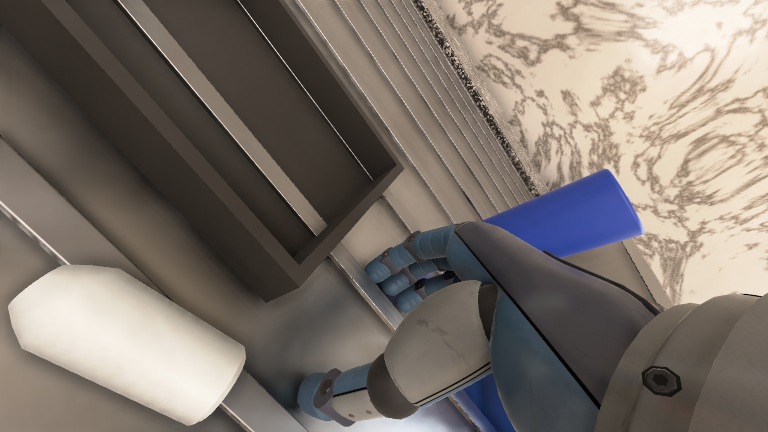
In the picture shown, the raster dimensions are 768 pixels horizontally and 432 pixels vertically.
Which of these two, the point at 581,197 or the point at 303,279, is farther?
the point at 581,197

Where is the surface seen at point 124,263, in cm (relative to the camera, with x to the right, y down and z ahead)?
(-8.4, 1.5, 9.0)

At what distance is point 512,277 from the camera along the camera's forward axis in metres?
0.073

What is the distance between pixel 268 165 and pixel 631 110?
1.006 m

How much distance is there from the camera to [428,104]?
39.6cm

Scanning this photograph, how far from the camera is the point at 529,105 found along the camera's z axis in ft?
2.789

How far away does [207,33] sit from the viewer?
15.7 centimetres

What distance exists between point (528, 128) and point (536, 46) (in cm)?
22.5

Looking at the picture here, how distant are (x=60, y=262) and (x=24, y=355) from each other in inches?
0.96

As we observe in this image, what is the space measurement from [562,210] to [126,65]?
0.287 m

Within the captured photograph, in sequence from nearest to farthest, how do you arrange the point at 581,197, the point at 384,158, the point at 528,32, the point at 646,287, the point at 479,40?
the point at 384,158 → the point at 581,197 → the point at 646,287 → the point at 528,32 → the point at 479,40

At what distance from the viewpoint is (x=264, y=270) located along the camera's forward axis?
0.108 meters

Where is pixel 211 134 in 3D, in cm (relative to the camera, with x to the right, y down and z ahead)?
(-8.3, -3.9, 13.4)

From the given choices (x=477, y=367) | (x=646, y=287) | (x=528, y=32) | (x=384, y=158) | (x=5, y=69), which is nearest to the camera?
(x=477, y=367)

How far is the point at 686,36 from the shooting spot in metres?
0.665

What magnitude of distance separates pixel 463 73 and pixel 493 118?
0.134 meters

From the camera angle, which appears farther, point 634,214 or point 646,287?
point 646,287

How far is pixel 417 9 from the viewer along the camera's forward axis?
0.617 m

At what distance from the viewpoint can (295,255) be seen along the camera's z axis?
14.0 centimetres

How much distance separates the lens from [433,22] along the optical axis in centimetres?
65.4

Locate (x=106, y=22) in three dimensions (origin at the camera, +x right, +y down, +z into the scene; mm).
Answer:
(-119, -83, 119)

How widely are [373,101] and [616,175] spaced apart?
0.933 m
